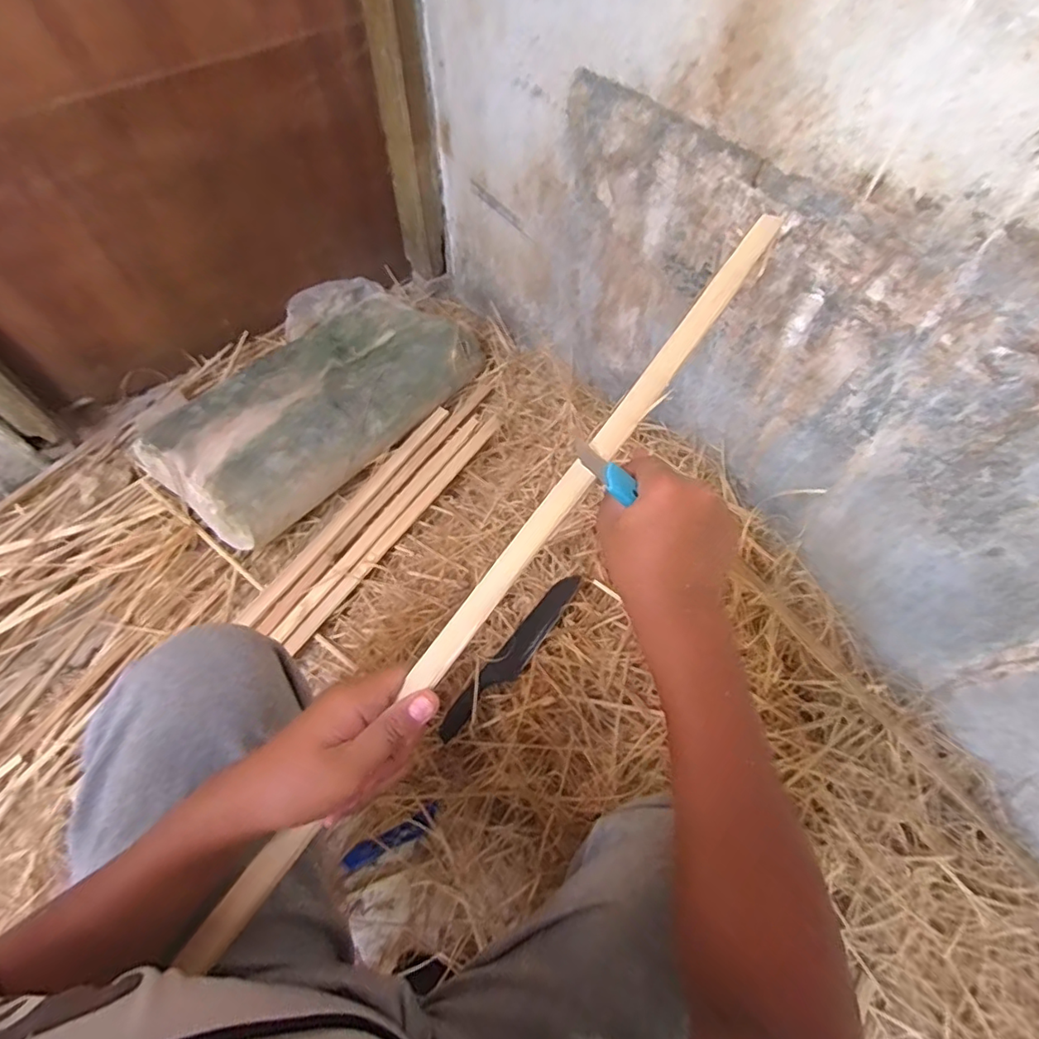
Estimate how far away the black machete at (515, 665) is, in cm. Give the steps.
Opposite edges: (581, 578), (441, 740)
Actual size ~ 30.8 cm
Size in the image = sqrt((581 - 441)**2 + (740 - 578)**2) = 214 px
Focal length ~ 560 px
Depth = focal length * actual size / size in the image = 560 * 30.8 / 214 = 80.6 cm
